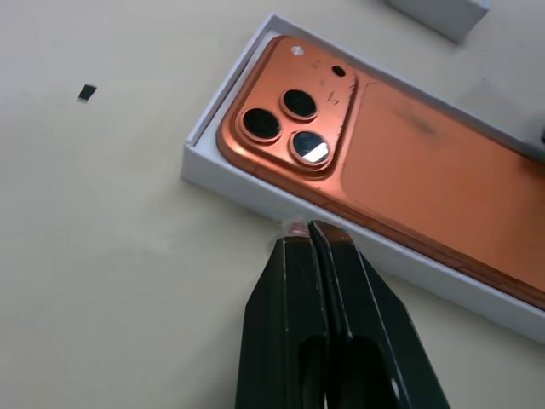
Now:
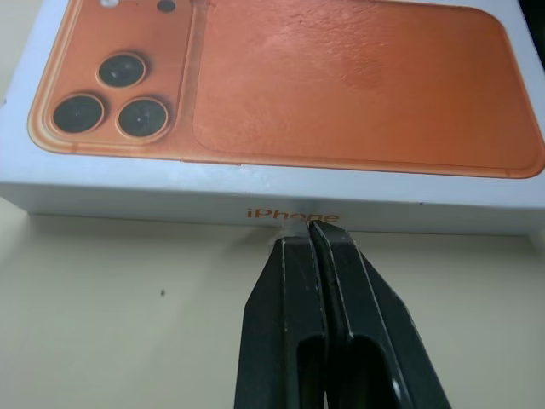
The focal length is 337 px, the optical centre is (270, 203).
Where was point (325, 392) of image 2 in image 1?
on the gripper
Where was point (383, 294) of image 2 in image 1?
on the gripper
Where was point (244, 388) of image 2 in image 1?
on the gripper
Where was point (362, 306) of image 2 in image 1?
on the gripper
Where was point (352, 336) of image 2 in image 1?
on the gripper
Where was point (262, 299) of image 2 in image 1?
on the gripper
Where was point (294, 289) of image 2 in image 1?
on the gripper
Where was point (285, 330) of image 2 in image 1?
on the gripper
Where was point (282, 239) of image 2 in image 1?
on the gripper
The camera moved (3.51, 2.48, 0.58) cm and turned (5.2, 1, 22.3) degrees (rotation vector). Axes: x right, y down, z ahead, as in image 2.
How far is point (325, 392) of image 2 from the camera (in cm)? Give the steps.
Match in image 1: it moves with the camera, so can't triangulate
Estimated depth ≈ 6.2 cm
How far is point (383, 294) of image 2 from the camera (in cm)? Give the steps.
Match in image 1: it moves with the camera, so can't triangulate
Estimated depth ≈ 6.5 cm
